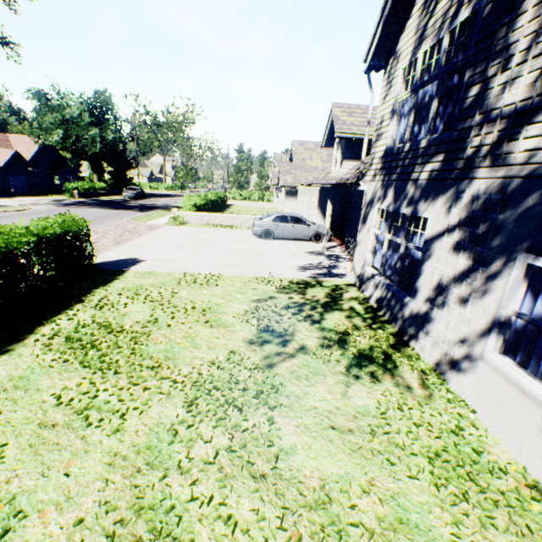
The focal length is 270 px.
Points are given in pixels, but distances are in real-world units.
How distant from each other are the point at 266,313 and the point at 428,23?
298 inches

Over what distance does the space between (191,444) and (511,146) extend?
5929mm

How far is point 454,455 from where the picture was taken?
3.52 metres

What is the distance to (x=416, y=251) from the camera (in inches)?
257

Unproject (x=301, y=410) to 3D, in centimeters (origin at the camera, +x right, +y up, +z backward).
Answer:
(46, -211, -410)

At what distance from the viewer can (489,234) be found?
4.08 metres

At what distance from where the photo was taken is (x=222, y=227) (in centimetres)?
1980

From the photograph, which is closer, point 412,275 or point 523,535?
point 523,535

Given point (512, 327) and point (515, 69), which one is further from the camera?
point (512, 327)

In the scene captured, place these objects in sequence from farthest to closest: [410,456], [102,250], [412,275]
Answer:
[102,250]
[412,275]
[410,456]

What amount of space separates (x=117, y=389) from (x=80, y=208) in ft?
87.9

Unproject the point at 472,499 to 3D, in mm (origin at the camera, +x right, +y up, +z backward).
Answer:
(2269, -2564, -3045)

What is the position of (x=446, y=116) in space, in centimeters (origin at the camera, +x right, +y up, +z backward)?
(366, 322, -565)

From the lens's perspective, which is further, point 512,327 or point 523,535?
point 512,327

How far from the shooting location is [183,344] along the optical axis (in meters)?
5.54

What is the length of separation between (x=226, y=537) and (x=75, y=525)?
1440 mm

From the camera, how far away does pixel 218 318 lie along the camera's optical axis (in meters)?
6.67

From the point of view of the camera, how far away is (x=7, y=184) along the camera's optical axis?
33375 millimetres

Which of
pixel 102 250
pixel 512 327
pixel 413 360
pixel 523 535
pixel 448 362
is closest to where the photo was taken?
pixel 523 535

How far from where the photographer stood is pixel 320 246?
1551 cm

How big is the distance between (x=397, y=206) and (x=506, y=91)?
3.16m

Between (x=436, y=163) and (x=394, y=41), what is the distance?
4.70m

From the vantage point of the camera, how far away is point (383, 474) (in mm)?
3246
